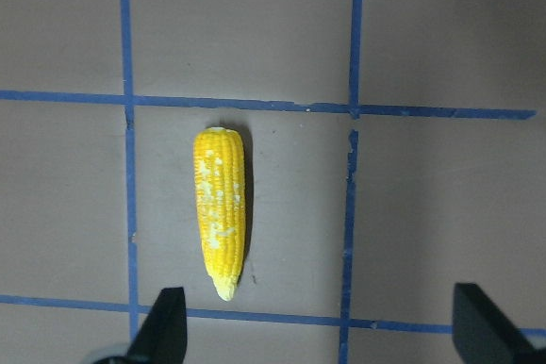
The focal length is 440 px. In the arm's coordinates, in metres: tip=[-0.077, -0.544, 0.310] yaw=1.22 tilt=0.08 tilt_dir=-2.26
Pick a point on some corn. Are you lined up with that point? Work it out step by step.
Corn: at (217, 146)
Going straight down, the gripper lands at: (318, 166)
Gap right in the image ≈ -0.101 m
Gap up in the image ≈ 0.027 m
Image right, in the arm's axes = (cos(yaw), sin(yaw)) = (cos(1.22), sin(1.22)) = (0.344, 0.939)
Image up, in the arm's axes = (-sin(yaw), cos(yaw)) = (-0.939, 0.344)
Move = gap right × image right + gap up × image up = -0.101 × (0.344, 0.939) + 0.027 × (-0.939, 0.344) = (-0.060, -0.086) m
Target = tip + move = (-0.077, -0.544) + (-0.060, -0.086) = (-0.137, -0.630) m
Length of the move = √((-0.060)² + (-0.086)²) = 0.105 m
Lined up (within 0.02 m)? 0.105 ≥ 0.02, so no
